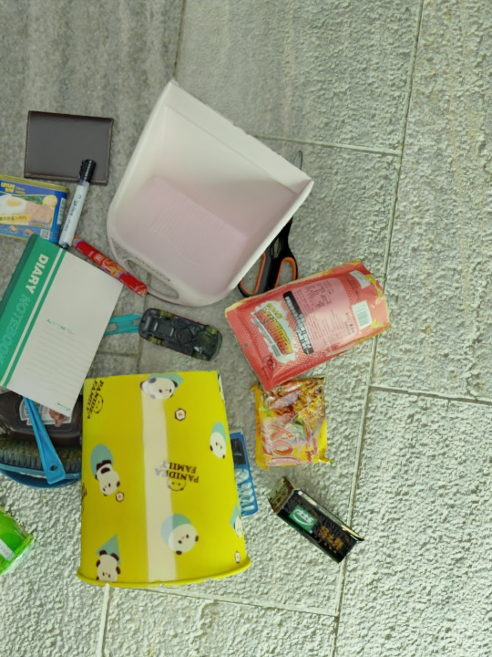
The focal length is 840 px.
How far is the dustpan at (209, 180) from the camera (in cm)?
109.9
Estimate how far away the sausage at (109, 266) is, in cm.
117.9
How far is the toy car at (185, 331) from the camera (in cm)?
117.9
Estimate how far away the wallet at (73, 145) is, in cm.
119.0
